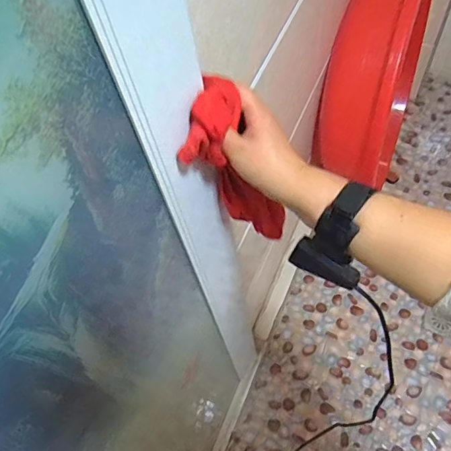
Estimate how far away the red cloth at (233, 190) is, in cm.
45.1
